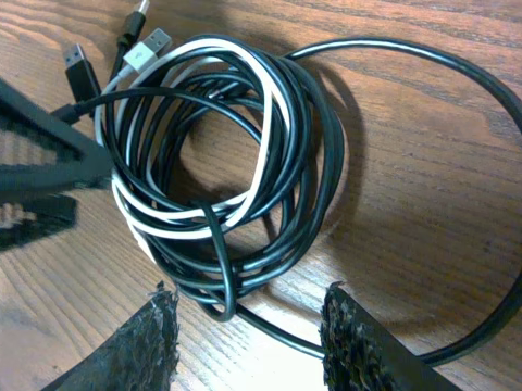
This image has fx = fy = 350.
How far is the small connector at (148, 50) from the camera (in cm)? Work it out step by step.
True size ≈ 2.6 cm
Edges: (131, 66), (166, 34)
Apparent size = √((166 - 131)² + (66 - 34)²) = 47 px
Distance from the camera = focal length × true size / apparent size = 350 × 2.6 / 47 = 19.4 cm
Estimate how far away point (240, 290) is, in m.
0.152
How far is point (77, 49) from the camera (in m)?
0.198
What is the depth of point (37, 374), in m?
0.223
